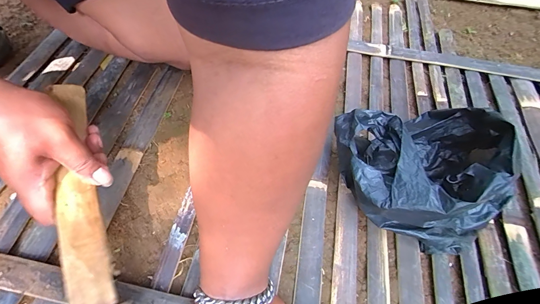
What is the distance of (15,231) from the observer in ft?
1.04

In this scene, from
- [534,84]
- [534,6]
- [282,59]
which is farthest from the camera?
[534,6]

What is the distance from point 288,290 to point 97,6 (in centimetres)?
39.5

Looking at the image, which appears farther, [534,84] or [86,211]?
[534,84]

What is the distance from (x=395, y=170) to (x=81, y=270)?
30.5 cm

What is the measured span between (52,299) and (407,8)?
0.78 meters

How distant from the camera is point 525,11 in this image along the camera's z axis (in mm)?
667

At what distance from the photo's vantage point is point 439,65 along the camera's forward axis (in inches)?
20.03

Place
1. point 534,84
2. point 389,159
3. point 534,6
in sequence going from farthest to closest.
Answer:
point 534,6 → point 534,84 → point 389,159

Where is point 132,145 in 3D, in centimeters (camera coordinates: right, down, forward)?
(-18.7, -0.9, 38.7)

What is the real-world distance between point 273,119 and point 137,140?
0.32 metres

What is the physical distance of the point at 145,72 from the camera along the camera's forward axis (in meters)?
0.47

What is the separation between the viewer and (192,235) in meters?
0.34

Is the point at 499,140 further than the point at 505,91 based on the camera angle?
No

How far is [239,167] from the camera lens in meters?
0.16

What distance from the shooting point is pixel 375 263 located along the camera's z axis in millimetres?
324

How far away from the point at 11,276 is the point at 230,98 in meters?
0.31

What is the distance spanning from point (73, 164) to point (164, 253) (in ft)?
0.44

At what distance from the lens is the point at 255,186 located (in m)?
0.16

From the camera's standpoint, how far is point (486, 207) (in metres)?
0.32

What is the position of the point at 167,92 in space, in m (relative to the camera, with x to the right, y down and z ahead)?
(-0.163, -0.095, 0.451)

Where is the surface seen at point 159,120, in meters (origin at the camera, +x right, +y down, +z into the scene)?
(-0.163, -0.046, 0.420)
